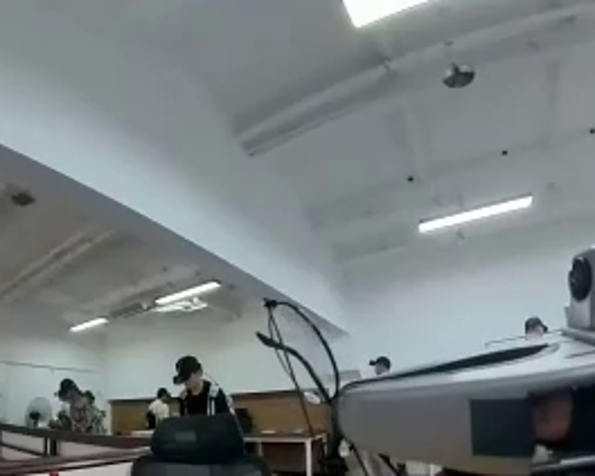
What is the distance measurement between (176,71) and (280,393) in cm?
415.6

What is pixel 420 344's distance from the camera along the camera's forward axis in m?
4.243

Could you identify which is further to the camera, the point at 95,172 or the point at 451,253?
the point at 451,253

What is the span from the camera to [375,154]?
343.9 cm

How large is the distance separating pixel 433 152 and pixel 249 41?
2030 mm

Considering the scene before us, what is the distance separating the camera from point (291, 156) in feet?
10.799

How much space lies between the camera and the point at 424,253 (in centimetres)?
462.0

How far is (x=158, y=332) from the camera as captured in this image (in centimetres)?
512.8

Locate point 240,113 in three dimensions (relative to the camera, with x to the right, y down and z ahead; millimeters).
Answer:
(-429, -1031, 2849)

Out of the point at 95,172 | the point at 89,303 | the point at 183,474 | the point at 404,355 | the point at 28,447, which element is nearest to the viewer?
the point at 183,474

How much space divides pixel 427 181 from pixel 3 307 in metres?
6.230

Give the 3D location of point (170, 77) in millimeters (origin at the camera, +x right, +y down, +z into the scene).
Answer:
(-801, -1146, 2254)

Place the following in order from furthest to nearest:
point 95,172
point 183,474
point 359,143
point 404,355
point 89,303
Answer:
point 89,303 → point 404,355 → point 359,143 → point 95,172 → point 183,474

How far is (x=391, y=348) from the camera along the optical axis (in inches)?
170.34

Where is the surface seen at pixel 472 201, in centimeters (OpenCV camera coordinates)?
(199.4, -46.2, 407.2)

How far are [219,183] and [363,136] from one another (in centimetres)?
147.0

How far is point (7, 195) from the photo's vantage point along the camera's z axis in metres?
2.853

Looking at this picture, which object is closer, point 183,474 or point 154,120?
point 183,474

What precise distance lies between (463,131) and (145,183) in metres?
2.901

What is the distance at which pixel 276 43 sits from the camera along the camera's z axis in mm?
2409

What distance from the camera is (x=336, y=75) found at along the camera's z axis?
271.5 cm

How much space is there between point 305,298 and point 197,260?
149.7 cm

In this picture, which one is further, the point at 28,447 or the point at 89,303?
the point at 89,303
